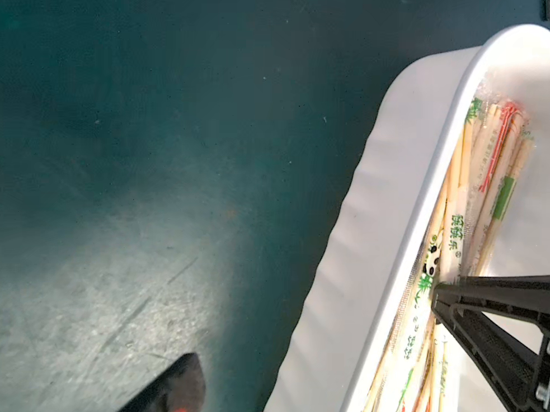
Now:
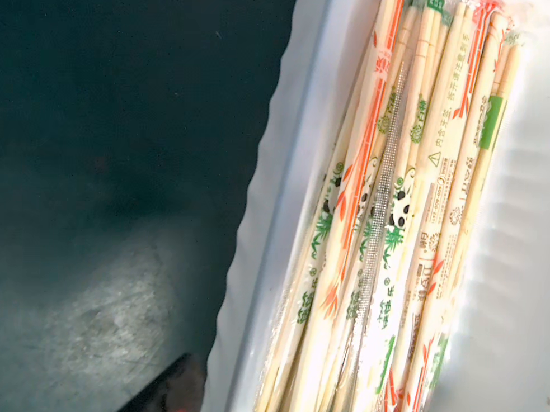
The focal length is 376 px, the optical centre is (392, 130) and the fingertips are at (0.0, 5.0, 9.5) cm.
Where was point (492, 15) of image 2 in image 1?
[513, 115]
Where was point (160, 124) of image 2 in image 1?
[279, 183]
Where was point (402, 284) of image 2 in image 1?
[424, 323]
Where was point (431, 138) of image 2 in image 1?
[460, 207]
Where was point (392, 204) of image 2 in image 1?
[426, 255]
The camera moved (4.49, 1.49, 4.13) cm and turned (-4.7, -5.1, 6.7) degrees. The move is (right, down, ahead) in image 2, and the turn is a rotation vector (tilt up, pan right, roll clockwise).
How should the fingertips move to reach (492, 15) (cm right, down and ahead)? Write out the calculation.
Same point in image 1: (513, 115)
Lens distortion: small
With the camera's turn undone = (513, 115) rotated by (4.7, 5.1, -6.7) degrees = (548, 66)
Shift in x = 548 - 492 = 56 px
Pixels from centre = 548 - 392 = 156 px
Depth = (focal length × move right - pixels from centre × move ahead) / shift = (376 × 4.49 - 156 × 4.13) / 56 = (1688.24 - 644.28) / 56 = 1043.96 / 56 = 18.6 cm
Right of the camera ≈ 4.9 cm
Down from the camera ≈ -5.3 cm
From the fingertips = (right, down, depth) - fingertips = (4.9, -5.3, 18.6) - (0.0, 5.0, 9.5) = (4.9, -10.3, 9.1) cm
Between the fingers? no
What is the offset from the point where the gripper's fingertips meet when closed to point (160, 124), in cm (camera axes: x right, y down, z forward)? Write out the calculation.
Same point in image 1: (279, 183)
Lens distortion: small
With the camera's turn undone = (279, 183) rotated by (4.7, 5.1, -6.7) degrees = (320, 162)
Shift in x = 320 - 160 = 160 px
Pixels from centre = 320 - 392 = -72 px
Depth = (focal length × move right - pixels from centre × move ahead) / shift = (376 × 4.49 - (-72) × 4.13) / 160 = (1688.24 - (-297.36)) / 160 = 1985.6 / 160 = 12.4 cm
Right of the camera = (x - centre x) × depth / focal length = (160 - 392) × 12.4 / 376 = -7.7 cm
Down from the camera = (y - centre y) × depth / focal length = (124 - 130) × 12.4 / 376 = -0.2 cm
From the fingertips = (right, down, depth) - fingertips = (-7.7, -0.2, 12.4) - (0.0, 5.0, 9.5) = (-7.7, -5.2, 2.9) cm
Between the fingers? no
